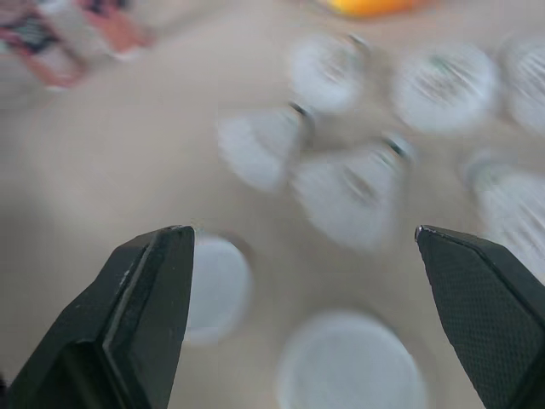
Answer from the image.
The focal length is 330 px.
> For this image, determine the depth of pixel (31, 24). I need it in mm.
approx. 410 millimetres
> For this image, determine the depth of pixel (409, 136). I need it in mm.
approx. 219 millimetres
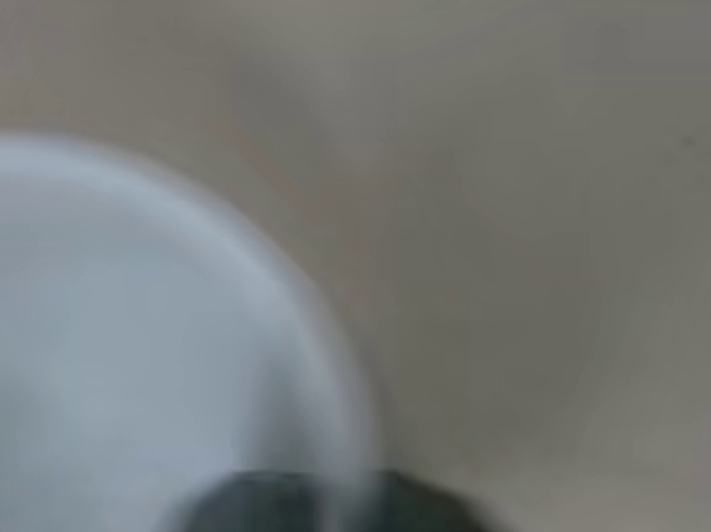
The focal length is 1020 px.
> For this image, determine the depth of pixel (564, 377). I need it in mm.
approx. 102 millimetres
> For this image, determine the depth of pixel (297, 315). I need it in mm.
approx. 101 millimetres
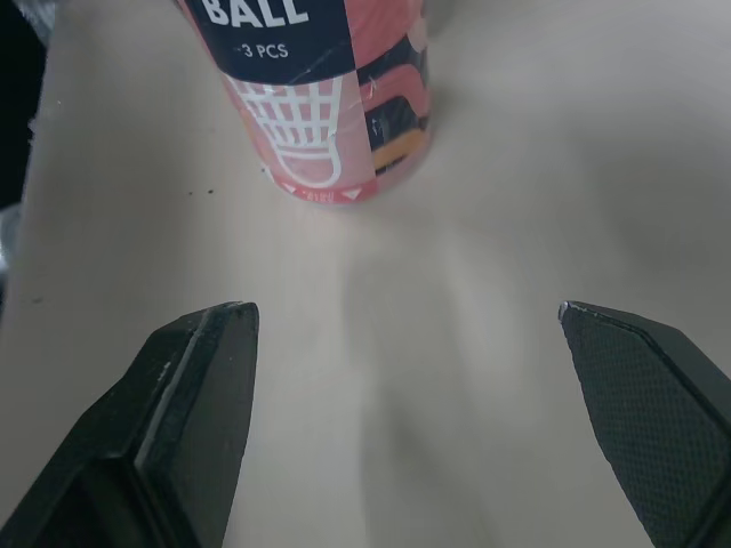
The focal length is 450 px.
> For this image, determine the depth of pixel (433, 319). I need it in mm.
approx. 124 millimetres
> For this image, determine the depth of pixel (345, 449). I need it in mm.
approx. 110 millimetres
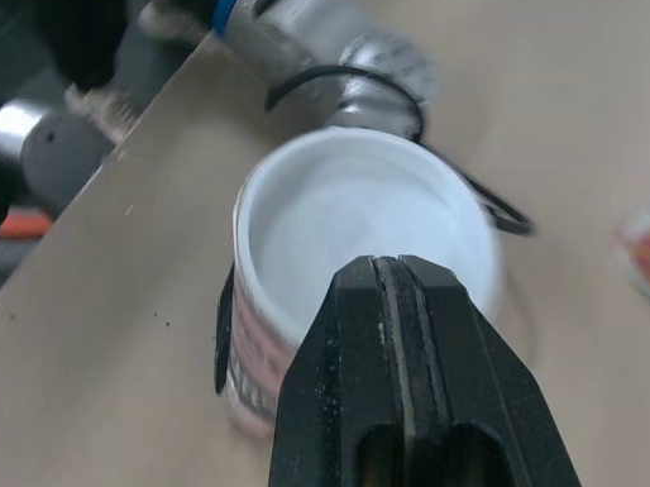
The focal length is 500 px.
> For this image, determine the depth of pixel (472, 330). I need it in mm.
approx. 68 millimetres
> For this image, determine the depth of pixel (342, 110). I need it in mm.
approx. 242 millimetres
